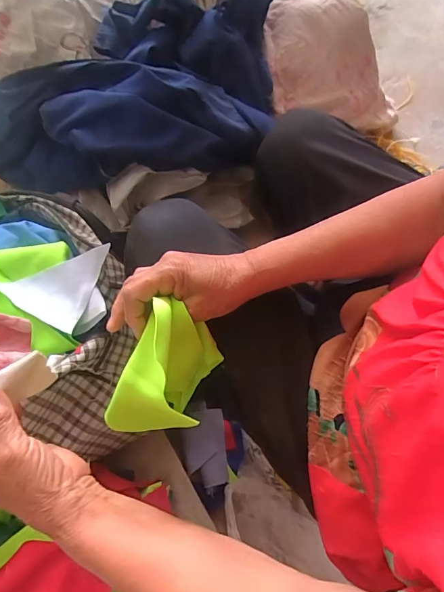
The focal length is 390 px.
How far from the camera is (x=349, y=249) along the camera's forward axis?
350 millimetres

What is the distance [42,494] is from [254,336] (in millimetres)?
229

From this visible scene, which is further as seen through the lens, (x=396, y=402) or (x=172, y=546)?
(x=172, y=546)

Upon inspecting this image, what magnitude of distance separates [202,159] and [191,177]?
47mm

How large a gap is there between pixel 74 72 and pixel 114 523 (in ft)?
2.192

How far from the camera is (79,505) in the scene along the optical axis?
294mm

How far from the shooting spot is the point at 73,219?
55.5 centimetres

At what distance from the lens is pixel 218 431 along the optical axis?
733mm

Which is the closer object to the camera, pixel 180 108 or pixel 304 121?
pixel 304 121

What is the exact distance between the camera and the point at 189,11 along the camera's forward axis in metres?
0.695

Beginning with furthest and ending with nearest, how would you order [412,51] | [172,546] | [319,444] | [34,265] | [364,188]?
[412,51] → [34,265] → [364,188] → [319,444] → [172,546]

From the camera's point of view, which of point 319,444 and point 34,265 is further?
point 34,265

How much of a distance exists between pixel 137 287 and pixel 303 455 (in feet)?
0.691

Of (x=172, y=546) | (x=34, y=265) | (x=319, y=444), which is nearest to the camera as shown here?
(x=172, y=546)

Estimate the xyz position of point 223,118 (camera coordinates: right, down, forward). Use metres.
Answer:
(0.002, -0.311, 0.653)

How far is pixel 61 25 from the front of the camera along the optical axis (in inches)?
25.82

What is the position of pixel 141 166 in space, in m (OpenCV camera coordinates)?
(-0.145, -0.233, 0.675)

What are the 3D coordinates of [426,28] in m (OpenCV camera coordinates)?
(0.614, -0.802, 1.128)

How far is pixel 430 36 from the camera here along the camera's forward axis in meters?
1.117

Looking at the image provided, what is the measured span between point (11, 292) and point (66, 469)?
0.286 m

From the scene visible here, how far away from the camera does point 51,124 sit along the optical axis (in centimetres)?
65.5

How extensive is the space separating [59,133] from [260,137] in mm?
356

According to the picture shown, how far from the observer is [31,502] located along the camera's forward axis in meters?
0.281
